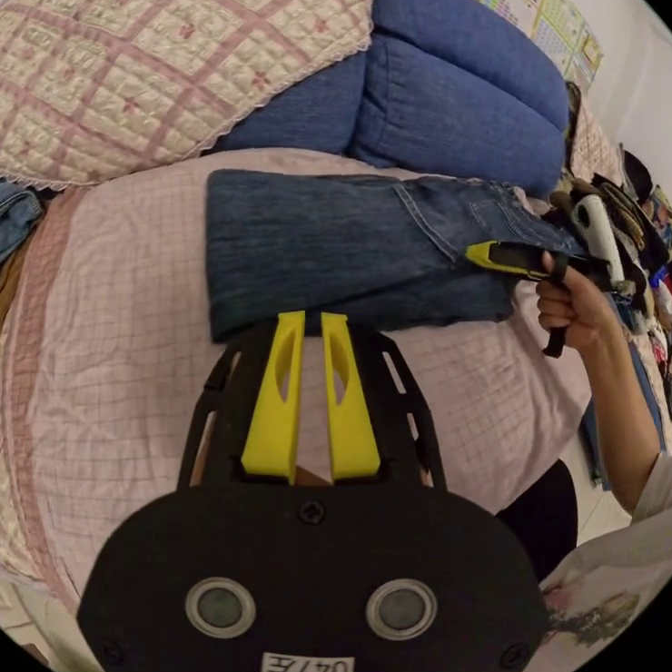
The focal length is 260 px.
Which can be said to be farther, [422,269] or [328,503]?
[422,269]

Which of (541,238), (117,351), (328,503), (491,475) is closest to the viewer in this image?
(328,503)

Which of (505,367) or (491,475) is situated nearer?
(491,475)

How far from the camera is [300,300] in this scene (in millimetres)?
432

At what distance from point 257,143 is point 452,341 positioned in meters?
0.74

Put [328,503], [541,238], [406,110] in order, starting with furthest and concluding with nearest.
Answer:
[541,238], [406,110], [328,503]

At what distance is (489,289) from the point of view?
0.53 m

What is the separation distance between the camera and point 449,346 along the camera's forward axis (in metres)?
0.48

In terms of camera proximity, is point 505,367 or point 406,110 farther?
point 406,110

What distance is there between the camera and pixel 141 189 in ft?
1.54

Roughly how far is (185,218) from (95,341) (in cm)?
32.7

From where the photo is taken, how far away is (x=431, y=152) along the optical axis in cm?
77.3

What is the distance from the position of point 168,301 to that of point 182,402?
18.7 cm

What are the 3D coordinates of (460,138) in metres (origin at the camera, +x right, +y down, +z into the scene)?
(0.503, -0.747, 0.742)

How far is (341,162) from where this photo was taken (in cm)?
73.3

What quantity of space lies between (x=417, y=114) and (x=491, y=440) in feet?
3.23

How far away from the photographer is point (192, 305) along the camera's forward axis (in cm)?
40.2

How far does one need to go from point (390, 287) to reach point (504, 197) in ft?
3.07

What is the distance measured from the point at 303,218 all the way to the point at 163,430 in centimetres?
50.9

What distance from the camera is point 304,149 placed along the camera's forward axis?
68.2 centimetres

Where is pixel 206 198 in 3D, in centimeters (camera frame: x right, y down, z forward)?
(-30.7, -32.7, 50.5)

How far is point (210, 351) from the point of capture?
1.248 feet

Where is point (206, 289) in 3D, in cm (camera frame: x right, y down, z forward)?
(-23.6, -8.3, 42.3)
